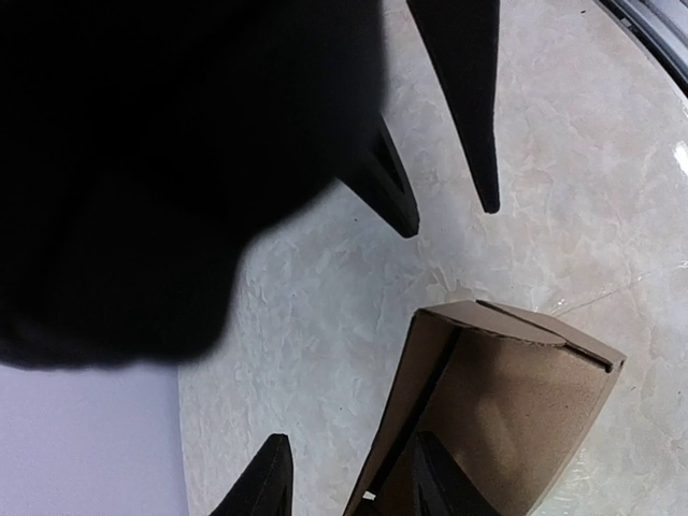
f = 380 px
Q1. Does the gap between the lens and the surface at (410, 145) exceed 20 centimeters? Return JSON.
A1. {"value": true}

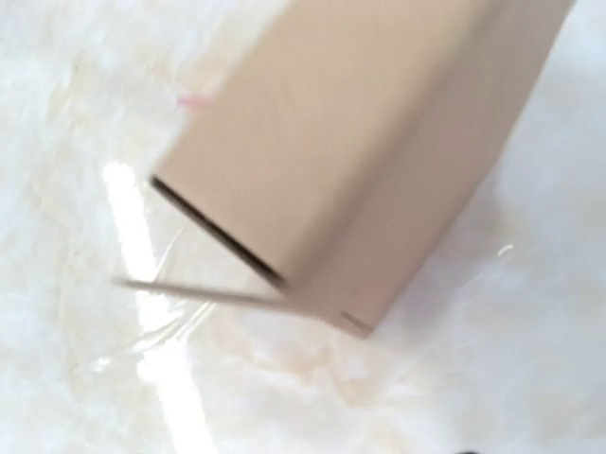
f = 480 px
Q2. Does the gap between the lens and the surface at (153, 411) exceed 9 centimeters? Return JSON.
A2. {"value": true}

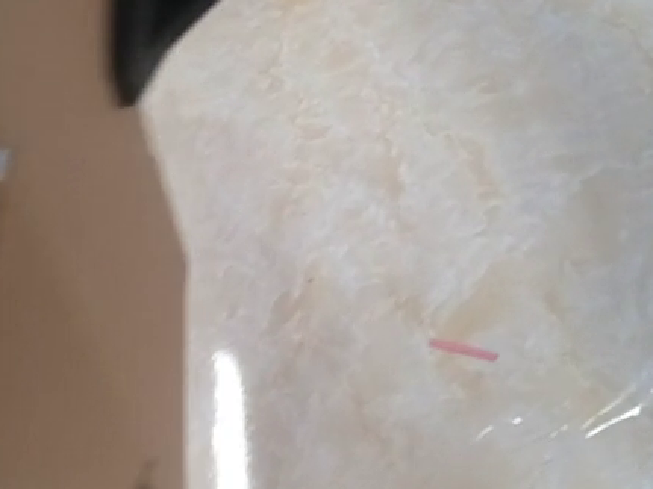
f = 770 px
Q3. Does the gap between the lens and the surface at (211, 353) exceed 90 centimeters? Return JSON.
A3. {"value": false}

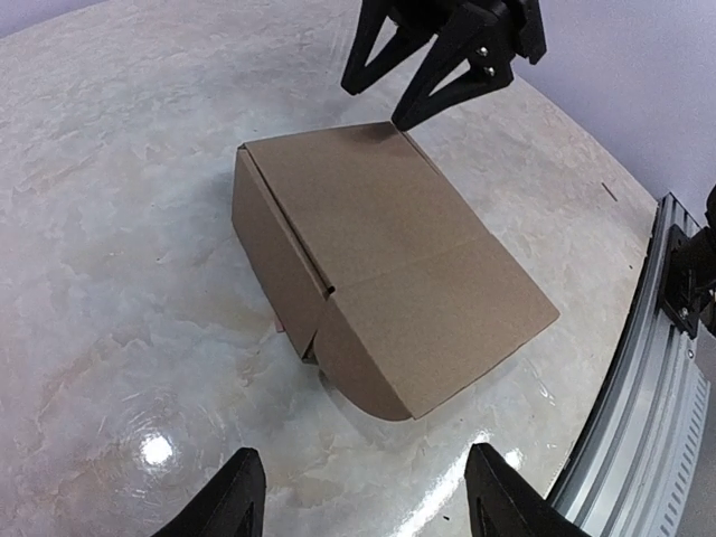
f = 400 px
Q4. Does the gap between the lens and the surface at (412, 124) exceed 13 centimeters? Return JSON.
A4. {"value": true}

